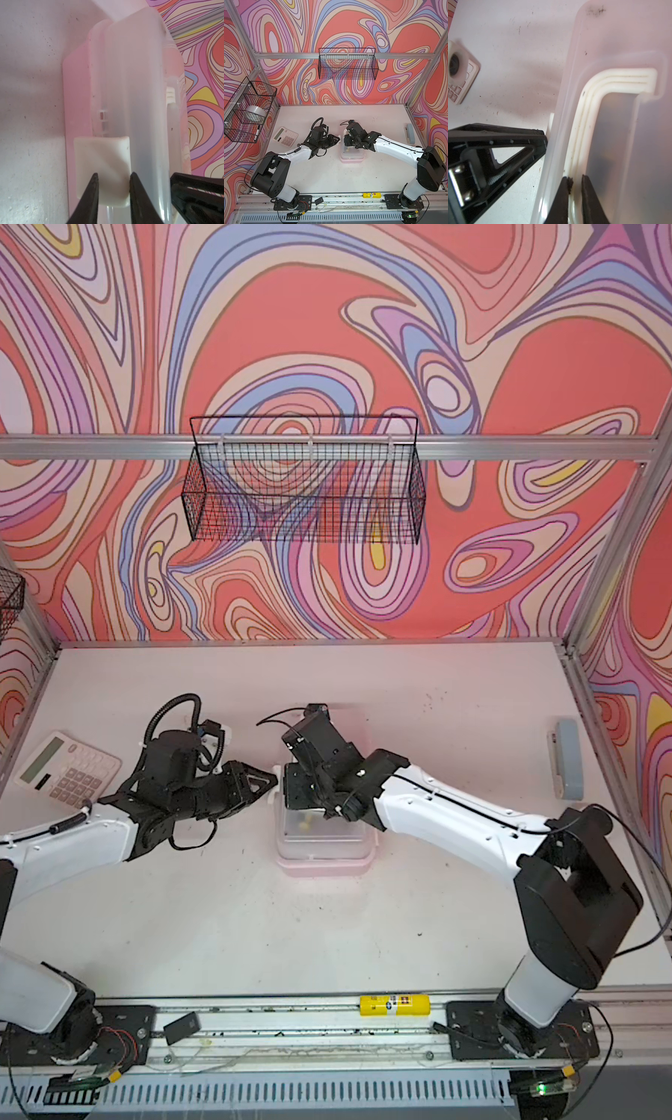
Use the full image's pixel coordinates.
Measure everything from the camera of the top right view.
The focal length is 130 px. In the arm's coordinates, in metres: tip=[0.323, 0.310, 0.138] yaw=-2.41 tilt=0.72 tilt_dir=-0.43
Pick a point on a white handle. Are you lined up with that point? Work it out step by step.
White handle: at (620, 77)
Spot straight below the gripper: (572, 183)
Error right in the picture ≈ 0.039 m
Error up in the picture ≈ 0.073 m
Picture right, in the arm's axes = (cos(yaw), sin(yaw)) = (cos(-2.41), sin(-2.41)) = (-0.744, -0.668)
Picture up, in the arm's axes = (-sin(yaw), cos(yaw)) = (0.668, -0.744)
Move = error right * picture right + error up * picture up = 0.039 * (-0.744, -0.668) + 0.073 * (0.668, -0.744) = (0.020, -0.080) m
Goal = tip + move = (0.323, 0.310) + (0.020, -0.080) = (0.343, 0.230) m
Distance to move = sqrt(0.020^2 + (-0.080)^2) = 0.082 m
Lined up (within 0.02 m)? 0.082 >= 0.02, so no
